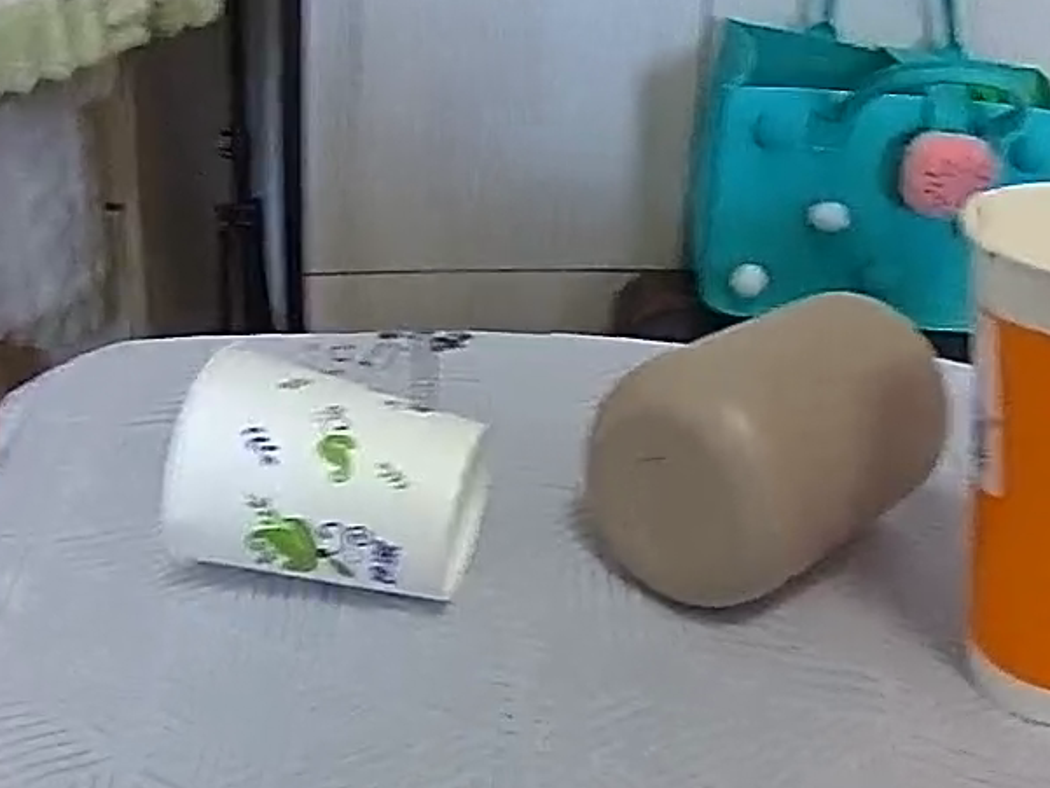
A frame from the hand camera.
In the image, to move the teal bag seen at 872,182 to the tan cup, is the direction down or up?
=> down
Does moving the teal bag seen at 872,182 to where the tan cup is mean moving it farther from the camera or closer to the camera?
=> closer
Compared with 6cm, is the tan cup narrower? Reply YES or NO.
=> NO
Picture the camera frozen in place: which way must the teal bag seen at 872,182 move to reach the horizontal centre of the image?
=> left
